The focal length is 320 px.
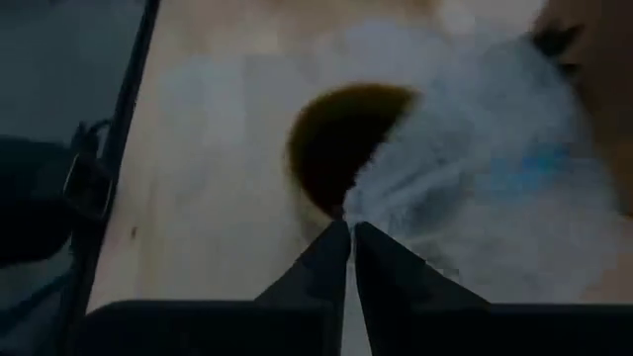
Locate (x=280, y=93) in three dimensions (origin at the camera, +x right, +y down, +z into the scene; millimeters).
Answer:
(-43, -98, 365)

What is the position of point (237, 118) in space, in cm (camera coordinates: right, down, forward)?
(-8.6, -6.5, 34.2)

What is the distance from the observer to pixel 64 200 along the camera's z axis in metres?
0.226

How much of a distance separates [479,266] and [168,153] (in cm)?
29.2

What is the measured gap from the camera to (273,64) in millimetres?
396

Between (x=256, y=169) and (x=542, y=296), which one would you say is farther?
(x=256, y=169)

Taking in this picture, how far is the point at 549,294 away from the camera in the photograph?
23.1 cm

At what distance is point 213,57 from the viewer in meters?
0.407

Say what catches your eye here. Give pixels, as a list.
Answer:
- bubble wrap (382, 192)

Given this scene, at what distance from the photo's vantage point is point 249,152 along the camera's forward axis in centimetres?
31.5

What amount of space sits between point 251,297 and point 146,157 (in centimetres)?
17.7

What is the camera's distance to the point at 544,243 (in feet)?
0.809

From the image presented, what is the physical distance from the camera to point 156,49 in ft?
1.362

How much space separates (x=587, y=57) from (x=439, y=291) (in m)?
0.283

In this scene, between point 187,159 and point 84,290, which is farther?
point 187,159

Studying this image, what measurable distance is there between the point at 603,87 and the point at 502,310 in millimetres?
287

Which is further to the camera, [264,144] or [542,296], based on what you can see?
[264,144]

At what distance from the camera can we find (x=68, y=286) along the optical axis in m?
0.241
